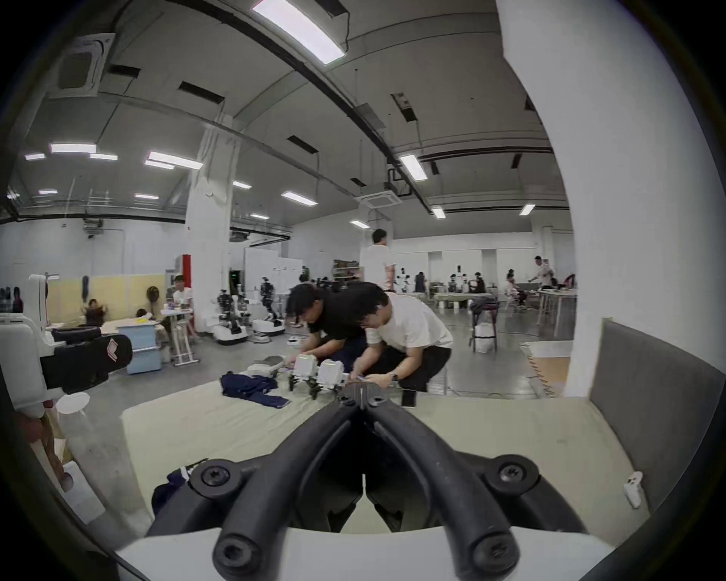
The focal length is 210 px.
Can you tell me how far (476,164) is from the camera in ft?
20.003

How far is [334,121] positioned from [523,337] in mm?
6569

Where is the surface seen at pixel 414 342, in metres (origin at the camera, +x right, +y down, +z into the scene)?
(0.262, 0.263, 1.069)

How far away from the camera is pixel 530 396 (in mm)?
1387

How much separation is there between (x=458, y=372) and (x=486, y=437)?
6.083 feet

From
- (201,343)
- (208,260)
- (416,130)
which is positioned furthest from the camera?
(416,130)

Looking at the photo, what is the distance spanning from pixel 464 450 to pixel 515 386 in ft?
5.451

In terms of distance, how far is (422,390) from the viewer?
1.036 m

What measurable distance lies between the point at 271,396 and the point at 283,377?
26.4 centimetres

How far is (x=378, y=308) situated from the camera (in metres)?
1.053

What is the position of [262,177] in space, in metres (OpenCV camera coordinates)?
(-3.771, -4.271, 6.777)

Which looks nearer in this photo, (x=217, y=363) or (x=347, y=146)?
(x=217, y=363)

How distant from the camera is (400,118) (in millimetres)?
4469

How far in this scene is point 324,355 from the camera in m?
1.443

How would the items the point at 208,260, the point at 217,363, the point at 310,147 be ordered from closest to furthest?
the point at 217,363 → the point at 208,260 → the point at 310,147

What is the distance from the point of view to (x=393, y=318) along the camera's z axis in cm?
112.3

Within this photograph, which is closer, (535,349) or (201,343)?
(535,349)

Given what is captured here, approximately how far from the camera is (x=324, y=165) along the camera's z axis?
22.213 ft

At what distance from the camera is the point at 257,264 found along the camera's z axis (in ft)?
16.386

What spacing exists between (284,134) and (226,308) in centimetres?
500.7

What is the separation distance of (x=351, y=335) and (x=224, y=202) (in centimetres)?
449.2

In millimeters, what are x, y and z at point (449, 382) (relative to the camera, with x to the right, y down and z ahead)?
(920, 975, 2066)

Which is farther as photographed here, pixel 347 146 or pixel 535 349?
pixel 347 146
